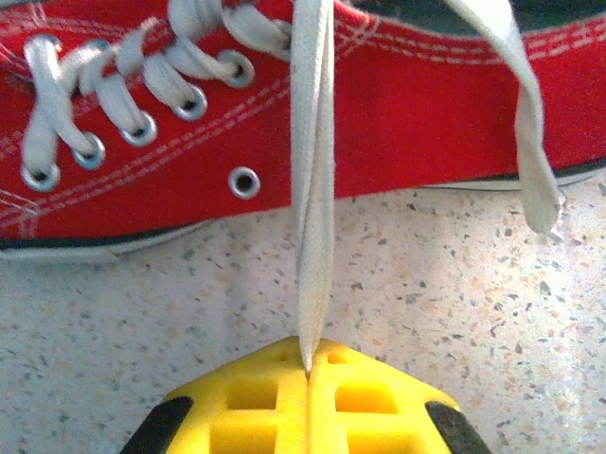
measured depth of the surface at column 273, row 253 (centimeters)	12.9
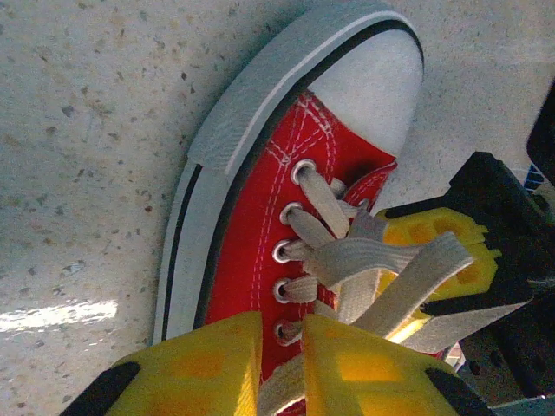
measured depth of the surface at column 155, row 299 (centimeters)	12.7
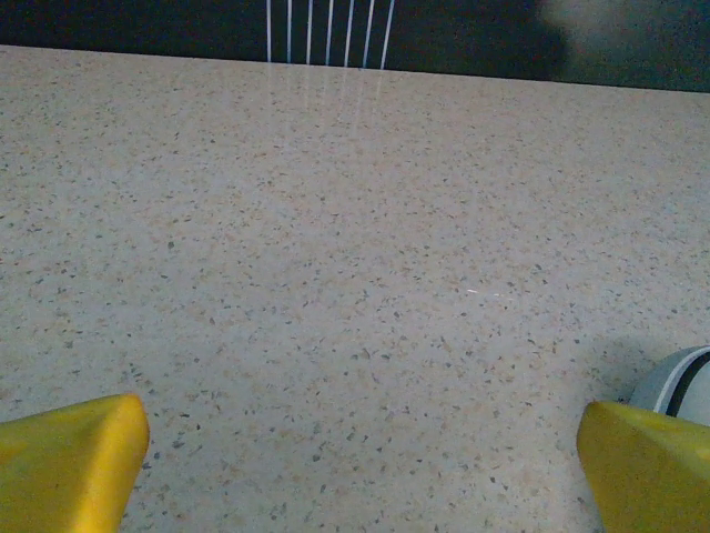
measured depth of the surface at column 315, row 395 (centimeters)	18.5
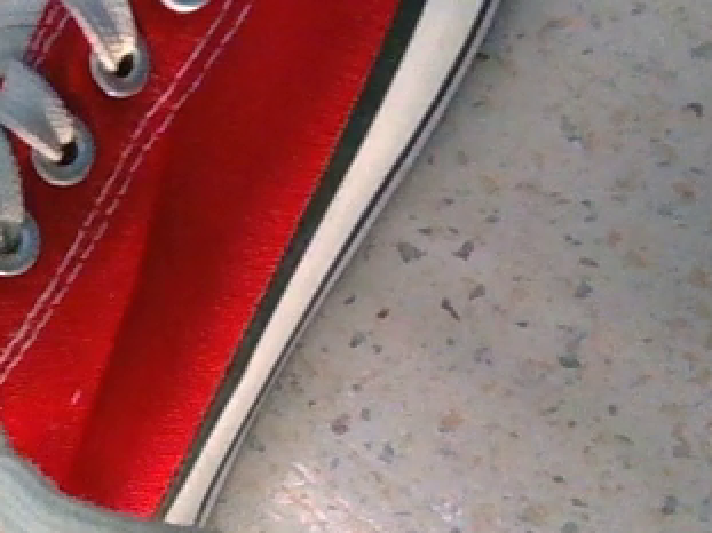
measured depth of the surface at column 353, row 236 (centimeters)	14.9
